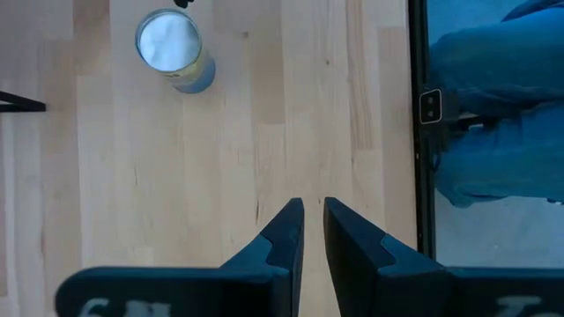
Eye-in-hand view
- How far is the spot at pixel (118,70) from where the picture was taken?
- Roughly 386 mm.
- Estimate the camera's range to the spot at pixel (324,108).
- About 410 mm from the camera.
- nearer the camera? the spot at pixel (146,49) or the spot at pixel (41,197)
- Going with the spot at pixel (146,49).
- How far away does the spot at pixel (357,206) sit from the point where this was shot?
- It's roughly 414 mm from the lens.
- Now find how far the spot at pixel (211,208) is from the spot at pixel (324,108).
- About 212 mm.
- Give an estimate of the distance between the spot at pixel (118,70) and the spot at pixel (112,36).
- Best guess: 48 mm.
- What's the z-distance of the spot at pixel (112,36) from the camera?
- Its depth is about 385 mm.
